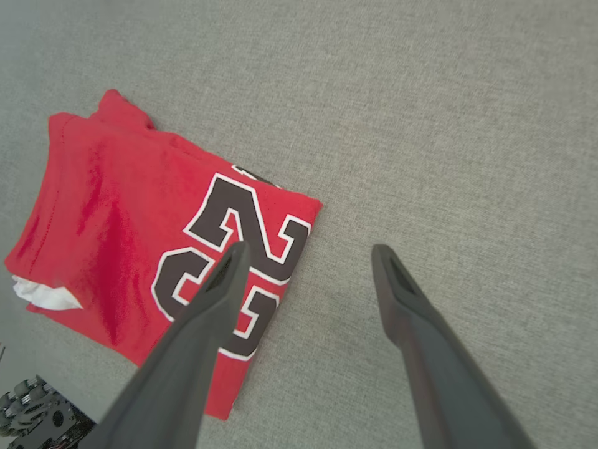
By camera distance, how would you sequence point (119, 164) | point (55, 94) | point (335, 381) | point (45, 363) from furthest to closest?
point (55, 94) > point (45, 363) > point (119, 164) > point (335, 381)

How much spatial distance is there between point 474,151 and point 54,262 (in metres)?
0.290

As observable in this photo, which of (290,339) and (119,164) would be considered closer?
(290,339)

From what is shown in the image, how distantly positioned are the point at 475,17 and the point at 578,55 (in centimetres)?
6.7

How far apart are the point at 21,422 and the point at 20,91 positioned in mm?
502

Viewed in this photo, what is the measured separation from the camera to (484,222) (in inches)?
6.80

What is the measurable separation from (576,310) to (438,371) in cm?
14.6

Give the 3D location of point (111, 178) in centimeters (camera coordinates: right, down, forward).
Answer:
(-13.6, -3.3, 21.9)

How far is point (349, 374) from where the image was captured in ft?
0.592

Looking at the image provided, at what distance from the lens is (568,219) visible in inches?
6.41

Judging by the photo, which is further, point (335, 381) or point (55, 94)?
point (55, 94)

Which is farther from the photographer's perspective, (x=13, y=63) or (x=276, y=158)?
(x=13, y=63)

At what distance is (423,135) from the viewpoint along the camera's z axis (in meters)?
0.191

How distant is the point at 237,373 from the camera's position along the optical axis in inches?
7.22

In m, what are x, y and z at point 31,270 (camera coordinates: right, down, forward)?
(-0.192, 0.033, 0.214)

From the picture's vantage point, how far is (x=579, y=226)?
6.34 inches

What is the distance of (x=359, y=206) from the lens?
0.192 m

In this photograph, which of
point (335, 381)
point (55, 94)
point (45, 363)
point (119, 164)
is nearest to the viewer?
point (335, 381)

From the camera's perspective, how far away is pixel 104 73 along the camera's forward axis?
28.0 centimetres

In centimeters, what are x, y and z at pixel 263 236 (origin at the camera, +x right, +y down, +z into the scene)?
(-2.2, 0.7, 18.4)

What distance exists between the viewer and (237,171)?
0.203m

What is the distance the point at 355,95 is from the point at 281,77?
58 mm

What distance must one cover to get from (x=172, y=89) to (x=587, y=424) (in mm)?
344
